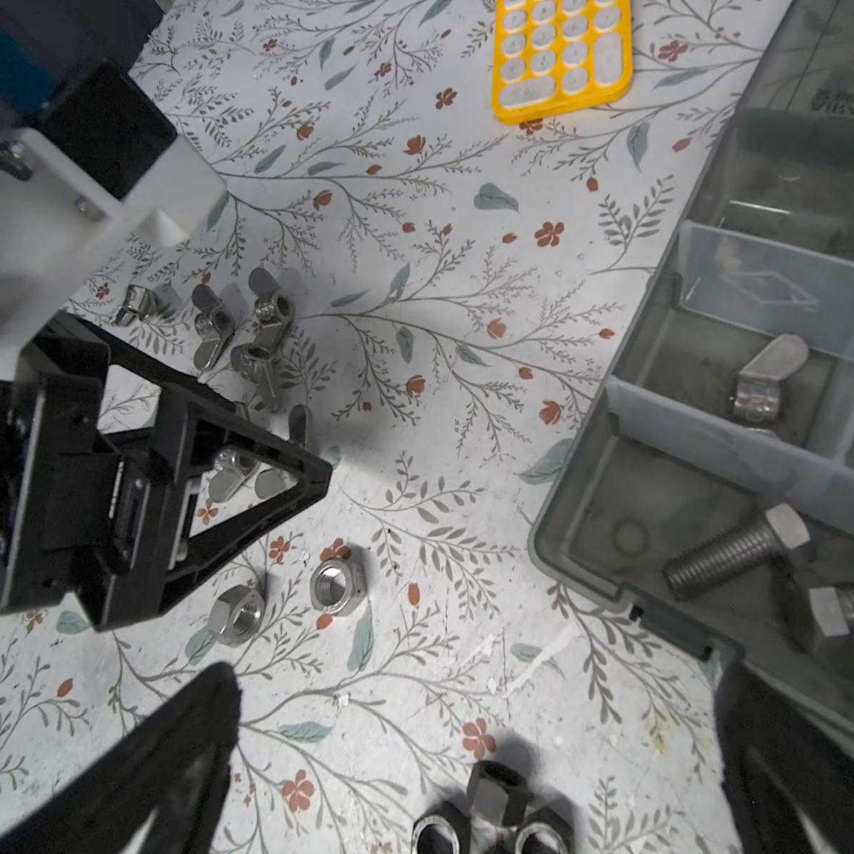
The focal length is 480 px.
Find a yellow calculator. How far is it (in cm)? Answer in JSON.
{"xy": [561, 43], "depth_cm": 30.0}
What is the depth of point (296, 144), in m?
0.37
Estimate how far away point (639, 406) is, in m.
0.17
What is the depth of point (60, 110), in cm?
13.3
